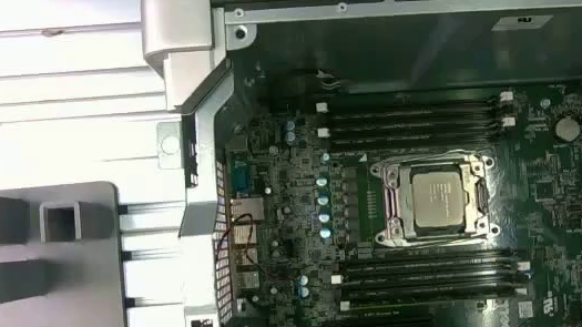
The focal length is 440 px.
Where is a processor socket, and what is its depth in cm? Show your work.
Pixel: (435, 193)
Opposite edges: (385, 202), (486, 196)
Size in the image = √((486 - 385)² + (202 - 196)²) = 101 px
Physical size ≈ 8.3 cm
Distance = focal length · physical size / size in the image = 440 · 8.3 / 101 = 36.2 cm
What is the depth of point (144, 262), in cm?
37.1
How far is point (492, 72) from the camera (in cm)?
33.6
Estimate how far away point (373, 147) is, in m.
0.359
